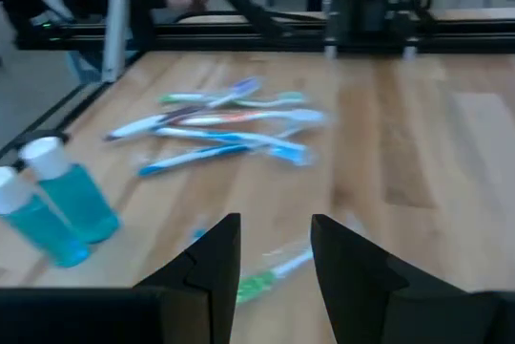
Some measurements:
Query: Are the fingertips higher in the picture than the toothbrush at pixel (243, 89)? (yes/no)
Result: no
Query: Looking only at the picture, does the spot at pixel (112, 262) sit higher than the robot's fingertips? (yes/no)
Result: no
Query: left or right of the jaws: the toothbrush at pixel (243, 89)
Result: left
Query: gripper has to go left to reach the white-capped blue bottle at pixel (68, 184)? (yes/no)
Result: yes
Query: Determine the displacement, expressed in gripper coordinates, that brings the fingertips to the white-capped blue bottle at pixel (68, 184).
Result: 13.5 cm left, 2.7 cm down and 10.0 cm forward
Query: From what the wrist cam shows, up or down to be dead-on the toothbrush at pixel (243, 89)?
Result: up
